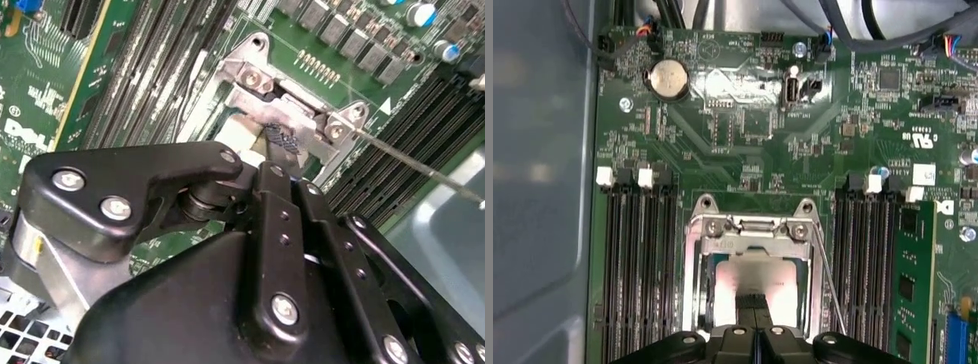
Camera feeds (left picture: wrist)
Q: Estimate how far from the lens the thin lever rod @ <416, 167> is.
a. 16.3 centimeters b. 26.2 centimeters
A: a. 16.3 centimeters
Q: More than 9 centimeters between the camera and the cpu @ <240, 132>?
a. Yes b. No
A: a. Yes
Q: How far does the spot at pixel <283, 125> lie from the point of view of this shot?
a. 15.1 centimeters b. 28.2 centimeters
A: a. 15.1 centimeters
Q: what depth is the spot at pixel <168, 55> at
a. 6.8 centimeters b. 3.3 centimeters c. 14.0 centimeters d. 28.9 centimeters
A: c. 14.0 centimeters
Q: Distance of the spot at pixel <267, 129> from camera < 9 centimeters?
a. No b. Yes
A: a. No
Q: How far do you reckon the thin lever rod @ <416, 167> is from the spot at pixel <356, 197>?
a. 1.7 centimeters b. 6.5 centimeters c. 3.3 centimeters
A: c. 3.3 centimeters
